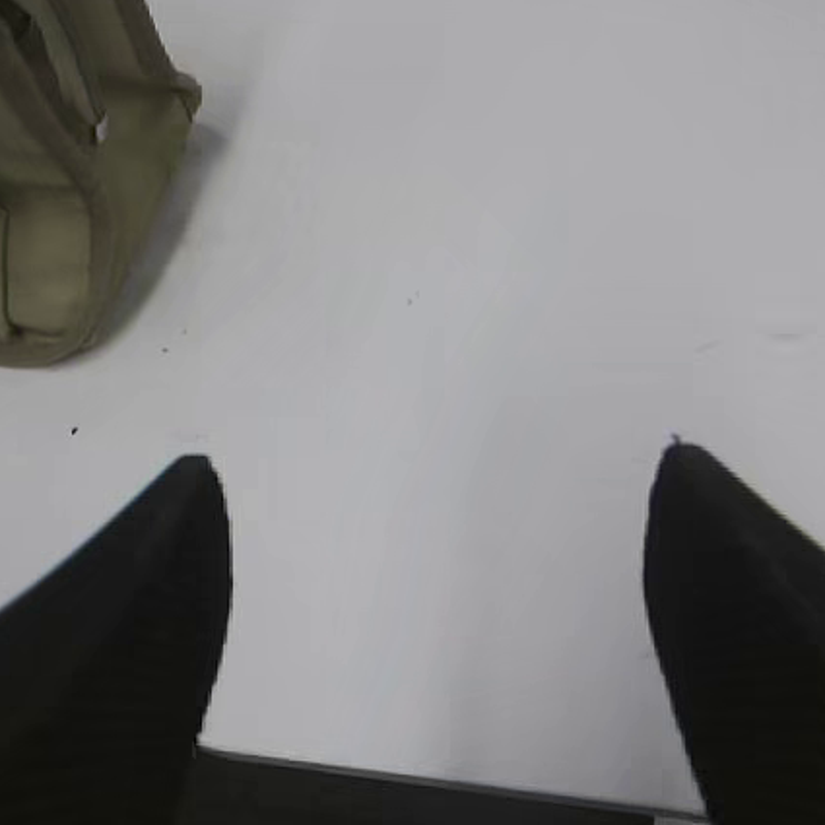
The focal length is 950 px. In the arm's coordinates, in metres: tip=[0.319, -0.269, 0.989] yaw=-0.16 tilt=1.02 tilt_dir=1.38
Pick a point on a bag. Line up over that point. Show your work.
Bag: pixel (10, 107)
Where the gripper would land: (400, 782)
Gap right in the image: about -0.132 m
Gap up in the image: about 0.190 m
Image right, in the arm's axes = (cos(yaw), sin(yaw)) = (cos(-0.16), sin(-0.16)) = (0.987, -0.159)
Image up, in the arm's axes = (-sin(yaw), cos(yaw)) = (0.159, 0.987)
Move = gap right * image right + gap up * image up = -0.132 * (0.987, -0.159) + 0.190 * (0.159, 0.987) = (-0.100, 0.209) m
New position = tip + move = (0.319, -0.269) + (-0.100, 0.209) = (0.219, -0.060) m
Distance to move = sqrt((-0.100)^2 + 0.209^2) = 0.232 m
Lined up before the move (within 0.02 m)? 0.232 >= 0.02, so no
